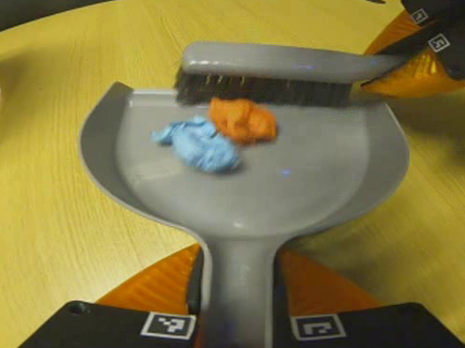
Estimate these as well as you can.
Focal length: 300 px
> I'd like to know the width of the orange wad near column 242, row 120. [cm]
4.3 cm
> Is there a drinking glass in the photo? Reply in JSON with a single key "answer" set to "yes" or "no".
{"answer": "no"}
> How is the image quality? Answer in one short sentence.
The image is a bit soft and low in resolution, but bright enough to make out the main objects.
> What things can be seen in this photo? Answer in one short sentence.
A grey dustpan, a grey brush, a blue crumpled wad, an orange crumpled wad, orange and black grippers with square markers, and a wooden table are in view.
